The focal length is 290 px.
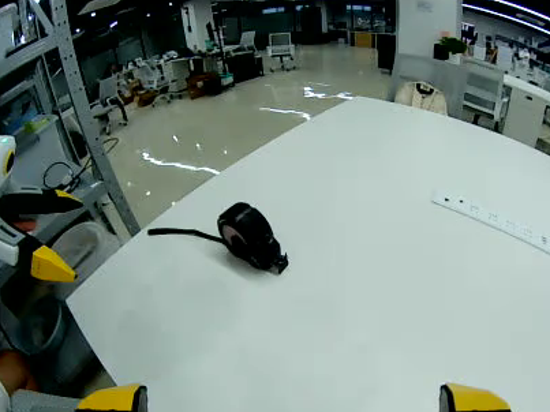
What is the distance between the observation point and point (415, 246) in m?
0.417

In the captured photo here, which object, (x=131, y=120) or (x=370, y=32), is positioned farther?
(x=370, y=32)

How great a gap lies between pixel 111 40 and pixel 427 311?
6707 millimetres

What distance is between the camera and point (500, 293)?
12.46 inches

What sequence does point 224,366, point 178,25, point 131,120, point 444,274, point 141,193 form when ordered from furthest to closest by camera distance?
point 178,25 → point 131,120 → point 141,193 → point 444,274 → point 224,366

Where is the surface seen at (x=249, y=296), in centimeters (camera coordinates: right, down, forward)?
(-3.7, 12.3, 38.2)

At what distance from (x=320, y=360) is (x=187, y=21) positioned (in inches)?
258.34

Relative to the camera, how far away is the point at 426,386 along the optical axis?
0.796ft

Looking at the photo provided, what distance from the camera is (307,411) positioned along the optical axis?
24.6 centimetres

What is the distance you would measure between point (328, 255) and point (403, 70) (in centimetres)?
155.4

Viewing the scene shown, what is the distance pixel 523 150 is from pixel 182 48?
19.687ft

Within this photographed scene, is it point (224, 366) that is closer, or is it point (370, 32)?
point (224, 366)

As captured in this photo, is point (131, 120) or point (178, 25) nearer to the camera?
point (131, 120)

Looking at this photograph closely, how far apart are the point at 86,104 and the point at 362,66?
5584 millimetres

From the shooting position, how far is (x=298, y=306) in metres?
0.359

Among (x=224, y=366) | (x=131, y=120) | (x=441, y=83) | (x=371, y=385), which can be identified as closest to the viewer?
(x=371, y=385)

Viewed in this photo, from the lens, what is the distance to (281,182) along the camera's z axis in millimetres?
607

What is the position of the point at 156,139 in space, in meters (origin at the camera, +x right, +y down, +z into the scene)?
(-1.447, -0.847, 3.285)

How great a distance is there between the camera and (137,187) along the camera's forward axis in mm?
2423

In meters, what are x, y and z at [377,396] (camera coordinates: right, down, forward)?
(0.109, 0.202, 0.247)

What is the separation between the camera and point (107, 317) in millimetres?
379

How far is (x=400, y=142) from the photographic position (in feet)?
2.358

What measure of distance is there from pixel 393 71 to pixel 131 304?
177.8cm
